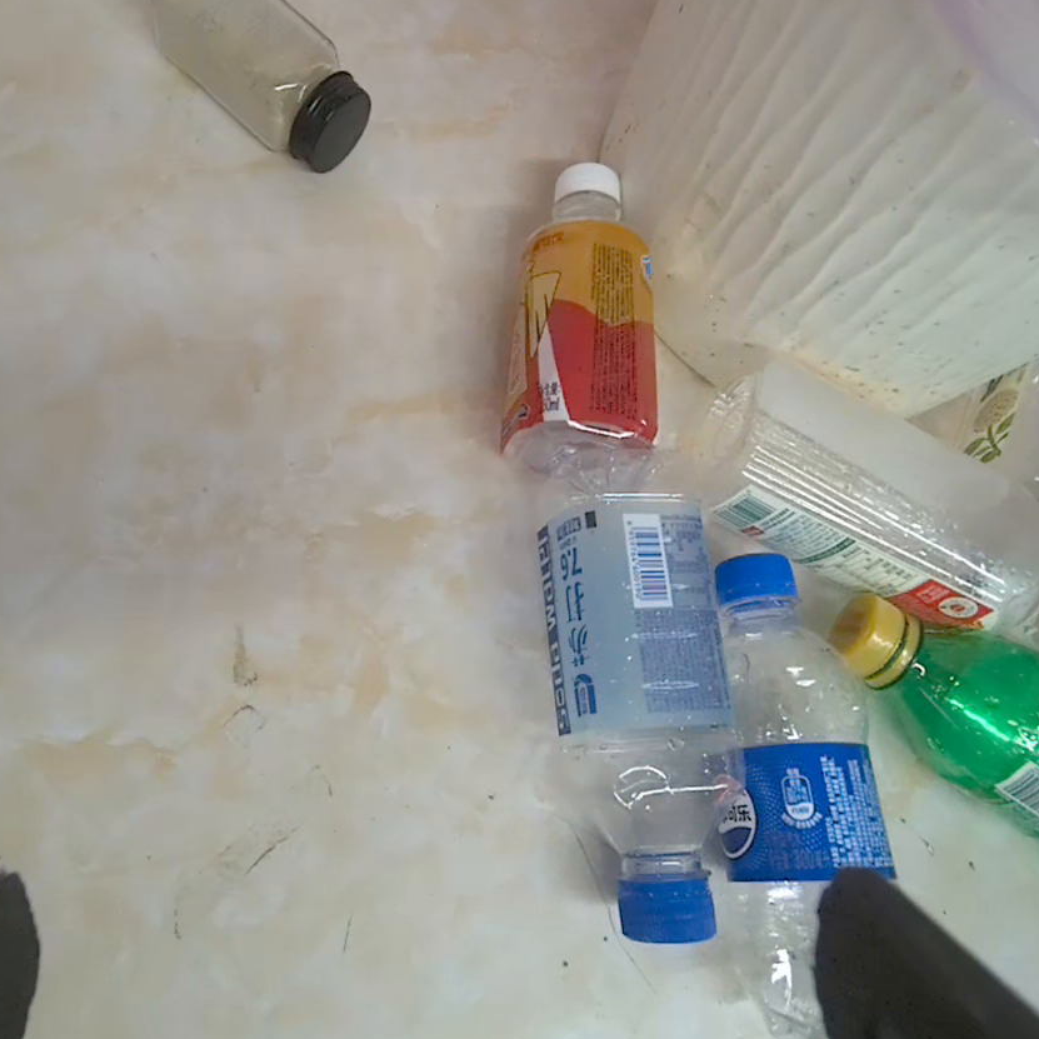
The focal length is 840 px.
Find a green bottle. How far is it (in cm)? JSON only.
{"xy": [1008, 725], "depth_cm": 30.7}
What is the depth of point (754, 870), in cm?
28.5
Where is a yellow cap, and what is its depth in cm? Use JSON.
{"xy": [874, 637], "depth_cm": 31.9}
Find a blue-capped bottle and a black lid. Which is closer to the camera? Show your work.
Blue-capped bottle: pixel (799, 824), depth ≈ 28.1 cm
Black lid: pixel (333, 116), depth ≈ 37.2 cm
Comparison: 28.1 < 37.2
Closer: blue-capped bottle
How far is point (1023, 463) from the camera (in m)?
0.350
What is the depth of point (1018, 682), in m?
0.311
